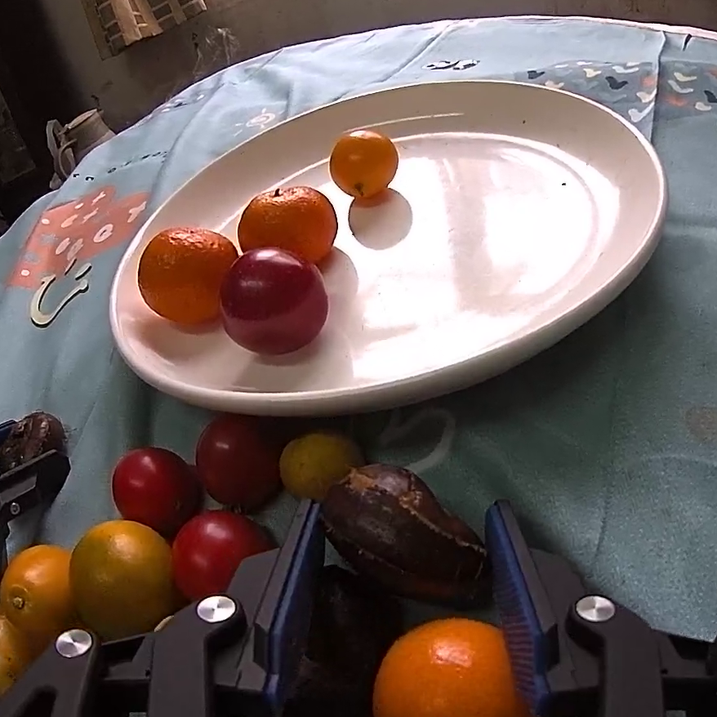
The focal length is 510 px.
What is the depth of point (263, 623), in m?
0.075
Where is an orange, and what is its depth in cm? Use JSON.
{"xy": [453, 701], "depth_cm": 8.4}
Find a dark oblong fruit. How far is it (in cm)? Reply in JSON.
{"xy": [408, 549], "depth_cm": 10.8}
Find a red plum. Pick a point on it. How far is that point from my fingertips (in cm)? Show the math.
Where the fingertips would meet: pixel (413, 526), depth ≈ 12.9 cm
Red plum: pixel (273, 300), depth ≈ 16.6 cm
Ahead = object depth - fingertip depth = 16.6 - 12.9 = 3.7 cm
Right of the fingertips ≈ -4.7 cm
Down from the fingertips ≈ -6.6 cm
Total distance = √(ahead² + right² + down²) = √(3.7² + (-4.7)² + (-6.6)²) = 8.9 cm
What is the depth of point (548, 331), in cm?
12.9
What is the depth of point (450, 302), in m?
0.188
